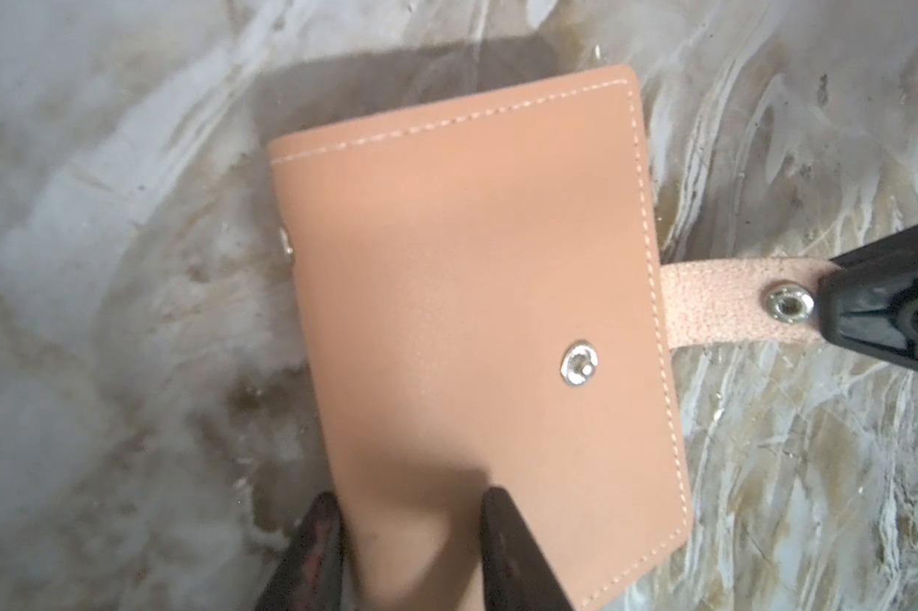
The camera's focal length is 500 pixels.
Prompt: What's the approach-axis offset to the wallet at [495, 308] from the fingertips? Round it.
Response: approximately 1 cm

Prompt: am i left of the wallet
Response: yes

Prompt: In the wrist-mounted camera's picture, how far above or below the tool's aim does the wallet appear? Round it.
Response: up by 4 cm

